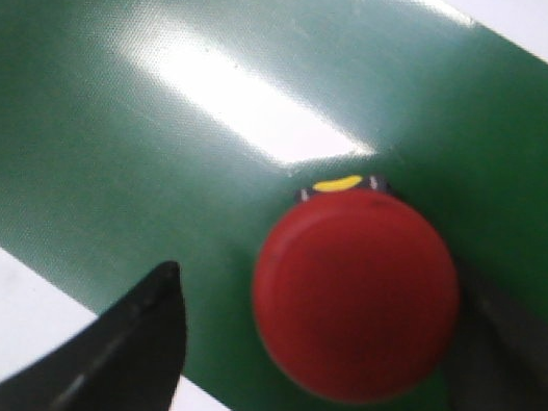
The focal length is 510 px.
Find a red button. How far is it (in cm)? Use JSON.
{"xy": [357, 296], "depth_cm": 9.7}
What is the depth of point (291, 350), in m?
0.10
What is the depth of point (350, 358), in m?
0.10
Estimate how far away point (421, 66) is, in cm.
16.8
